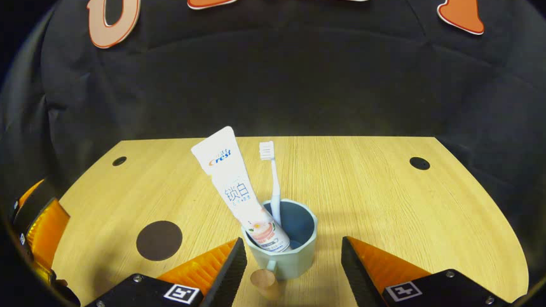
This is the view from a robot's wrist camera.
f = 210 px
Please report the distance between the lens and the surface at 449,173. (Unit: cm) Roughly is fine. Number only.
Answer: 33
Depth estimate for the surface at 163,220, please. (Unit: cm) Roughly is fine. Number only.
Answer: 30
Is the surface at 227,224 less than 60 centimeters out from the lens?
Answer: Yes.
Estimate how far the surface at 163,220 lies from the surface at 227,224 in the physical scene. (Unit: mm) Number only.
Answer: 121
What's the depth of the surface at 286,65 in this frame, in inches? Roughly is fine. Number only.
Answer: 14
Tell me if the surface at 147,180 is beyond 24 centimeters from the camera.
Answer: Yes.
